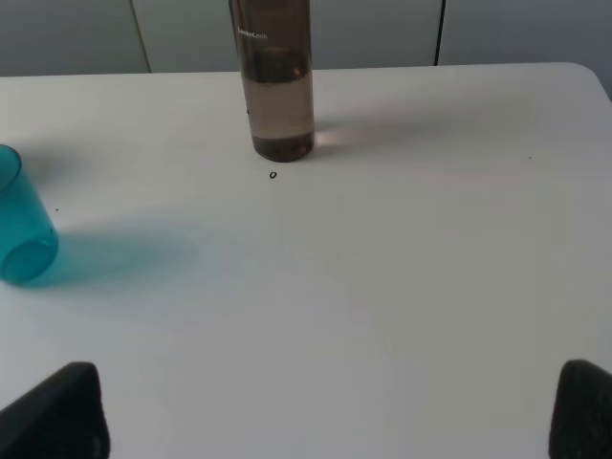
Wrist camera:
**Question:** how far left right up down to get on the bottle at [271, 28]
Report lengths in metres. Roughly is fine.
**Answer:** left: 0.02; up: 0.05

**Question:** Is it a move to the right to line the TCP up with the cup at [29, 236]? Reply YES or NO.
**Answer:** NO.

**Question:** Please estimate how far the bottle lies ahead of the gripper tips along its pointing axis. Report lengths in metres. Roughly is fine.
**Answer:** 0.35

